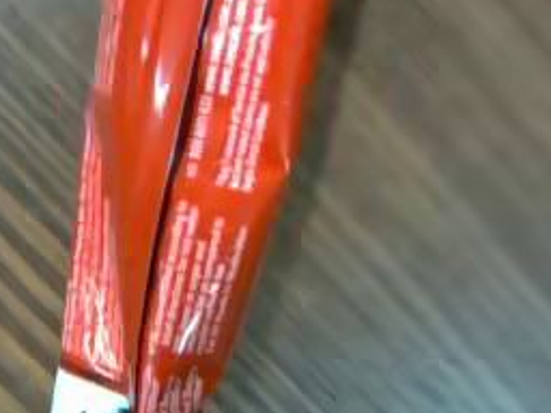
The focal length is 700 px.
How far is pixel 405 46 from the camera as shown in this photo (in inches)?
3.92

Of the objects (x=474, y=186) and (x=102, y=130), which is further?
(x=474, y=186)

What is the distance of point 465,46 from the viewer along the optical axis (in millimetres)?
101

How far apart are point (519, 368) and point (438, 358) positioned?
1.2cm

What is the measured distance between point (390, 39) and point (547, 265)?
0.133ft

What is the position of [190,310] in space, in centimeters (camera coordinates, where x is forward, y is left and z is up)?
(8.1, 1.0, -1.2)

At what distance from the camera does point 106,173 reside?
8.0 cm

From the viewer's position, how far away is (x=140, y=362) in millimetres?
81

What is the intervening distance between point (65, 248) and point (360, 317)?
1.77 inches

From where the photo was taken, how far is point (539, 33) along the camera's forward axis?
0.102m

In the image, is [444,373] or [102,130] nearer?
[102,130]

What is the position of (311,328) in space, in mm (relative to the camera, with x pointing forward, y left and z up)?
(107, -5, -18)

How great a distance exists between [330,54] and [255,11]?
0.024 metres

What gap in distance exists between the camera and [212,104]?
77 mm

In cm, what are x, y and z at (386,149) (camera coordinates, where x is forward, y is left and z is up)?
(10.2, -1.5, 0.8)

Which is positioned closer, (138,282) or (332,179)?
(138,282)

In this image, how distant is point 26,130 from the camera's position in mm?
96

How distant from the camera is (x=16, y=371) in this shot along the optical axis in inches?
4.06

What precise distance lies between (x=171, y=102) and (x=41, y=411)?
0.058 meters

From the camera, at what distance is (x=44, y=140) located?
0.096m

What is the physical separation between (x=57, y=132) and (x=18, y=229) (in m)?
0.016
